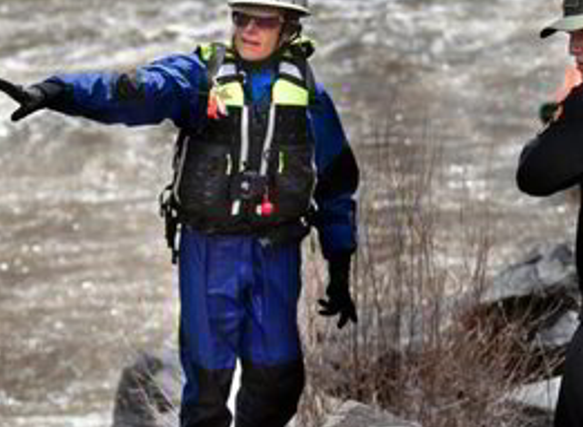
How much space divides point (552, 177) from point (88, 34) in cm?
1027

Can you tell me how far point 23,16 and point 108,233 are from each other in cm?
484

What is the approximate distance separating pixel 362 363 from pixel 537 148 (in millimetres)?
2089

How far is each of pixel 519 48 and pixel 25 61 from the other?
3508 mm

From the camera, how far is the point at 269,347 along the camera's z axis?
5.13 m

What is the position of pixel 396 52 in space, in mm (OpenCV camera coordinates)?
(741, -1135, 13209)

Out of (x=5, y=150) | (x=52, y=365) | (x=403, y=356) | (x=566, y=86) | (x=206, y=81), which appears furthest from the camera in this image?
(x=5, y=150)

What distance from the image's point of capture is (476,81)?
492 inches

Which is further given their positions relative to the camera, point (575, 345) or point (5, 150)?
point (5, 150)

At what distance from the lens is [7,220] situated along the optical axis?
10624mm

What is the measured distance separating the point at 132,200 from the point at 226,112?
5875mm

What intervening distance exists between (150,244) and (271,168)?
17.0 feet

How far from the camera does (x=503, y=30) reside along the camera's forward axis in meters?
13.5

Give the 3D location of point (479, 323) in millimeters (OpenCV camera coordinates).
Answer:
(626, 365, 6229)

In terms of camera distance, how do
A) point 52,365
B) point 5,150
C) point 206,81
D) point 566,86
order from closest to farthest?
point 566,86, point 206,81, point 52,365, point 5,150

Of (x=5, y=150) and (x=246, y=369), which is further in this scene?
(x=5, y=150)

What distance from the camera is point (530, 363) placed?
21.5 feet

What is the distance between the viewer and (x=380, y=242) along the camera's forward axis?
7.08 meters

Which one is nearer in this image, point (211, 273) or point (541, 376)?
point (211, 273)

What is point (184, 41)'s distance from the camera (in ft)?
44.6

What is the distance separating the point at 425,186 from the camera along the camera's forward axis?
7081 mm

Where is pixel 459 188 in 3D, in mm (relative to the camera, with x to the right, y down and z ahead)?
(941, -138, 10495)

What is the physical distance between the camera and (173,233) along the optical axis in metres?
5.10
